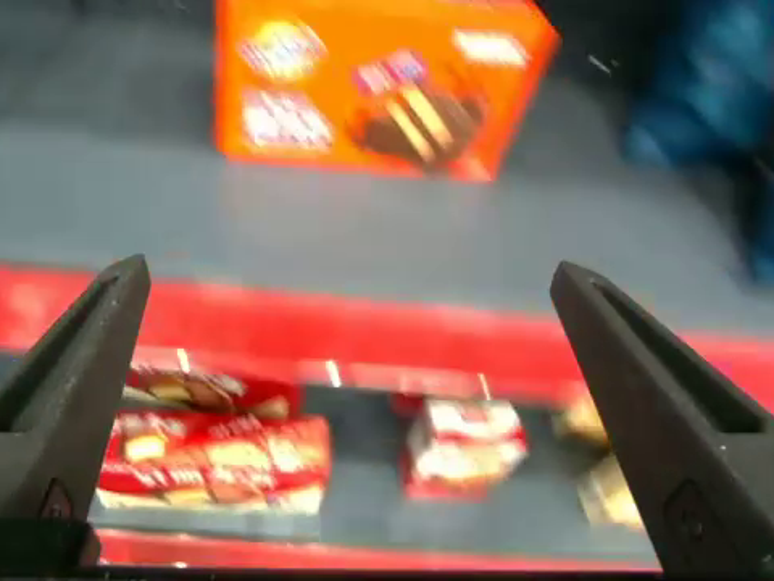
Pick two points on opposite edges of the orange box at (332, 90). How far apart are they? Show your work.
True span ~ 18.1 cm
Endpoints: (216, 90), (532, 90)
Apparent span = 532 - 216 = 316 px
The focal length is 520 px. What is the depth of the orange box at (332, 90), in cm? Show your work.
Distance from the camera = focal length * true span / apparent span = 520 * 18.1 / 316 = 29.8 cm
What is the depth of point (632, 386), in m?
0.09
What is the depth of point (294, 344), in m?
0.27
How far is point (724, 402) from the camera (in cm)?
8.0
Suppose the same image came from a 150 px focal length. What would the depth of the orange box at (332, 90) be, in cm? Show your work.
Distance from the camera = focal length * true span / apparent span = 150 * 18.1 / 316 = 8.6 cm
